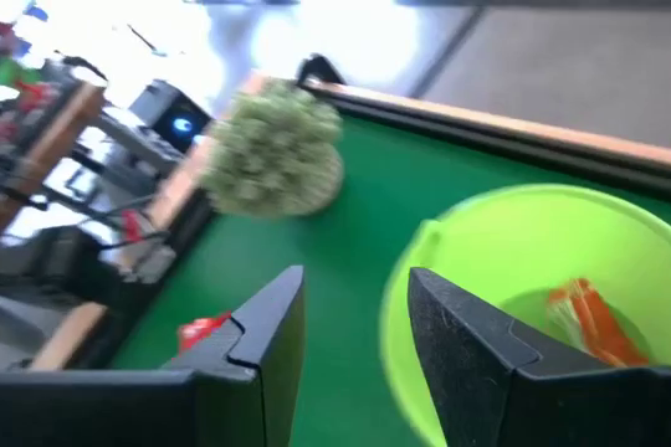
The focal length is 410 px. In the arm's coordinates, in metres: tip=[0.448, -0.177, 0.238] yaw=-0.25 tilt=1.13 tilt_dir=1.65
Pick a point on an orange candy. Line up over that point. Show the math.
Orange candy: at (588, 312)
Going straight down, the gripper lands at: (544, 430)
Error right in the image ≈ 0.050 m
Error up in the image ≈ 0.057 m
Image right, in the arm's axes = (cos(yaw), sin(yaw)) = (cos(-0.25), sin(-0.25)) = (0.969, -0.247)
Image up, in the arm's axes = (-sin(yaw), cos(yaw)) = (0.247, 0.969)
Move = error right × image right + error up × image up = 0.050 × (0.969, -0.247) + 0.057 × (0.247, 0.969) = (0.063, 0.043) m
New position = tip + move = (0.448, -0.177) + (0.063, 0.043) = (0.511, -0.134) m
Distance to move = √(0.063² + 0.043²) = 0.076 m
Lined up before the move (within 0.02 m)? 0.076 ≥ 0.02, so no
